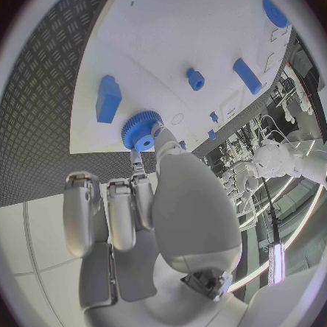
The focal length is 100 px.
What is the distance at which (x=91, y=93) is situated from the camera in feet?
0.211

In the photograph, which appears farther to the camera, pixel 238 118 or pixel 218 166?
pixel 218 166

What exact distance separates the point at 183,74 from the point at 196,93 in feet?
0.152

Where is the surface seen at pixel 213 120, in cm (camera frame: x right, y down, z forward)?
(11.2, -7.8, 19.8)

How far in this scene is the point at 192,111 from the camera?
0.165 m

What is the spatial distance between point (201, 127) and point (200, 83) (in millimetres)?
178

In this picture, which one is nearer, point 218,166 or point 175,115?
point 175,115

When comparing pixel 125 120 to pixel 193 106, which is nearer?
pixel 125 120

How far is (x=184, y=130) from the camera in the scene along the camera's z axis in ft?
0.688

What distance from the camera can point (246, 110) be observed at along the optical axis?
297 millimetres

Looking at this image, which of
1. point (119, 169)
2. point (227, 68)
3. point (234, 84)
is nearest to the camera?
point (227, 68)

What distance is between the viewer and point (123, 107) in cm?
9.5

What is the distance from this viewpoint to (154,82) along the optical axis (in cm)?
8.7

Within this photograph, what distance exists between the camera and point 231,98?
0.547 feet

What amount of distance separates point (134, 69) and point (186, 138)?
8.00 inches

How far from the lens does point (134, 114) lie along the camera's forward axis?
4.39 inches

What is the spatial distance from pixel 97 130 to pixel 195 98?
0.461 feet

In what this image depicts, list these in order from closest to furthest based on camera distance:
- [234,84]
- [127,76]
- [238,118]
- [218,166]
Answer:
[127,76] → [234,84] → [238,118] → [218,166]

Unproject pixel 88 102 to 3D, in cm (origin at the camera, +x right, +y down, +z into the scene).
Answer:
(-6.8, -4.4, 6.8)

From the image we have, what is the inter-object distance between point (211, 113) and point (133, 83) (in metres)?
0.182

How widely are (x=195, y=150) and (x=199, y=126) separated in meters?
0.208

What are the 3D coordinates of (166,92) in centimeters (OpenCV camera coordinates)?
(0.4, -6.7, 10.6)

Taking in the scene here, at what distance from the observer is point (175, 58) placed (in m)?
0.071
